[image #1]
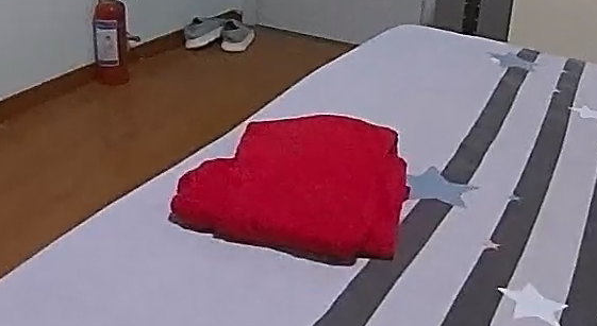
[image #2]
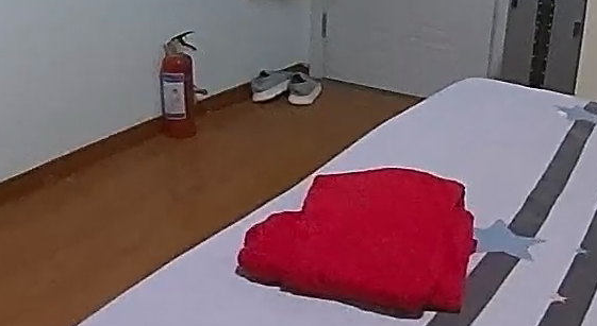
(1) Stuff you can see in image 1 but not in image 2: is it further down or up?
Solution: Down.
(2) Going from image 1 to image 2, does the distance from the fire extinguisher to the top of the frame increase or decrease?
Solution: Increase.
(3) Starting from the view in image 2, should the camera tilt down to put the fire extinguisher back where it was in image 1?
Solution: Yes.
